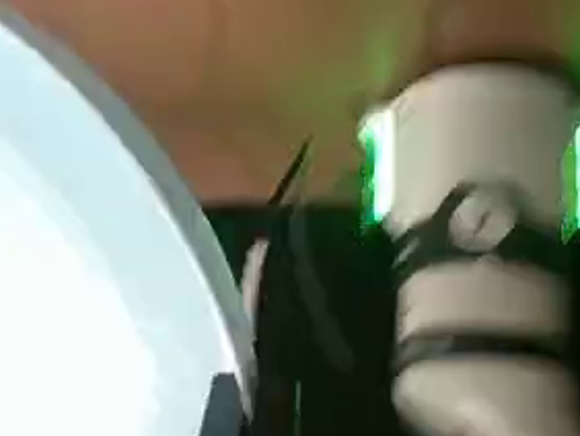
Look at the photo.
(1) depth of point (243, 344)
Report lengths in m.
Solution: 0.148
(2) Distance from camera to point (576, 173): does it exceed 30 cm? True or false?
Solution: True.
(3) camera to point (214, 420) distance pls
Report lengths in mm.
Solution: 132
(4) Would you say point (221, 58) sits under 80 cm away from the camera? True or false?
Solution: True.
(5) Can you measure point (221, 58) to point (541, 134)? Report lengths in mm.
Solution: 239
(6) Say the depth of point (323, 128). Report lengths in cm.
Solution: 67.8
